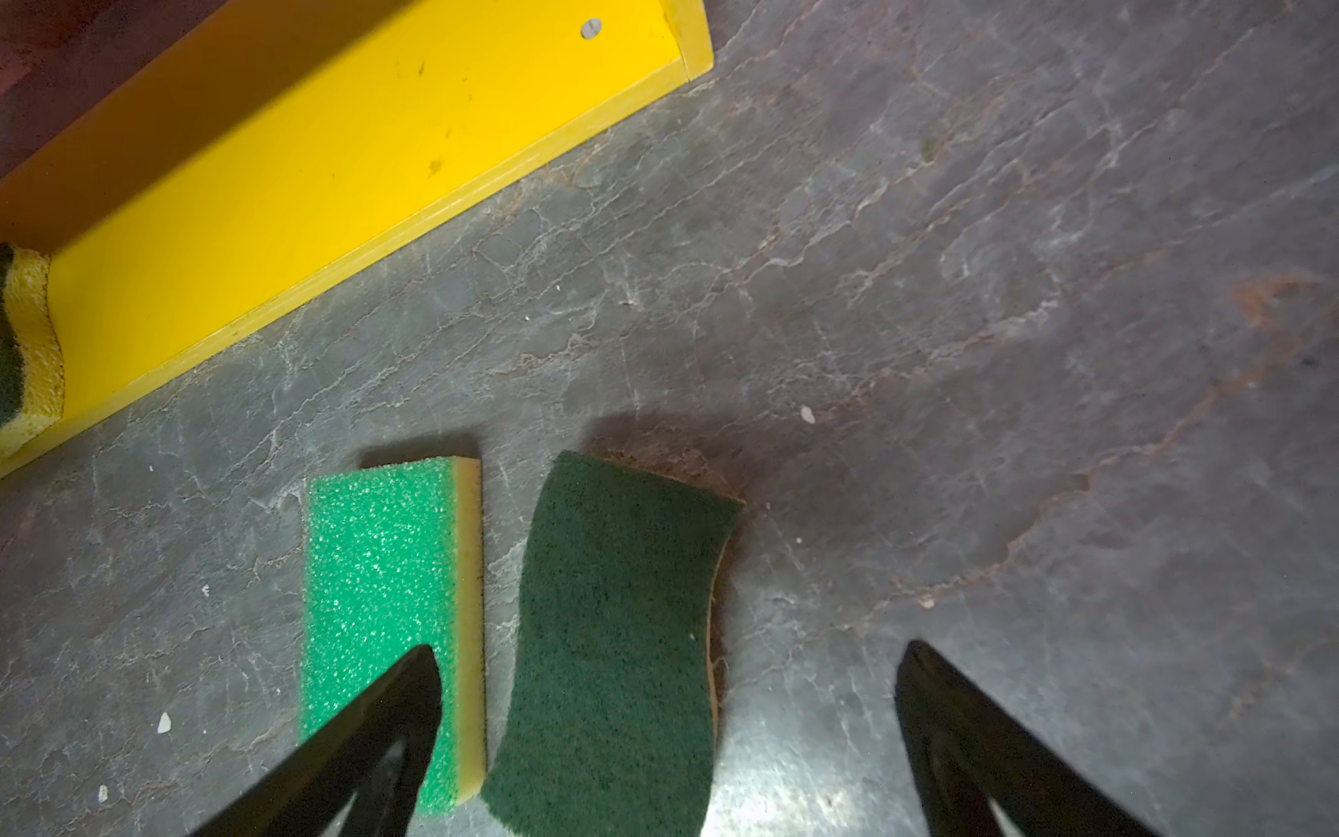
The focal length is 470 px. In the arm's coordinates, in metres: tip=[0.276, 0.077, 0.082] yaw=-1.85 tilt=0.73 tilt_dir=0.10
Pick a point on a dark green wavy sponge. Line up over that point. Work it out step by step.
Dark green wavy sponge: at (607, 754)
Where the gripper would land: (708, 618)
Offset right in the image ~ -0.030 m
Offset up in the image ~ -0.037 m
Image right, in the arm's axes = (cos(yaw), sin(yaw)) = (cos(-1.85), sin(-1.85)) = (-0.276, -0.961)
Image up, in the arm's axes = (-sin(yaw), cos(yaw)) = (0.961, -0.276)
Move = offset right * image right + offset up * image up = -0.030 * (-0.276, -0.961) + (-0.037) * (0.961, -0.276) = (-0.027, 0.039) m
New position = tip + move = (0.276, 0.077) + (-0.027, 0.039) = (0.249, 0.116) m
Length of the move = sqrt((-0.027)**2 + 0.039**2) = 0.047 m
Lined up before the move (within 0.02 m)? 0.047 >= 0.02, so no
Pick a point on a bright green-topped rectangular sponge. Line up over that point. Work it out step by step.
Bright green-topped rectangular sponge: at (392, 521)
Where the gripper would land: (708, 618)
Offset right in the image ~ -0.121 m
Offset up in the image ~ 0.027 m
Image right, in the arm's axes = (cos(yaw), sin(yaw)) = (cos(-1.85), sin(-1.85)) = (-0.276, -0.961)
Image up, in the arm's axes = (-sin(yaw), cos(yaw)) = (0.961, -0.276)
Move = offset right * image right + offset up * image up = -0.121 * (-0.276, -0.961) + 0.027 * (0.961, -0.276) = (0.059, 0.109) m
New position = tip + move = (0.276, 0.077) + (0.059, 0.109) = (0.335, 0.186) m
Length of the move = sqrt(0.059**2 + 0.109**2) = 0.124 m
Lined up before the move (within 0.02 m)? 0.124 >= 0.02, so no
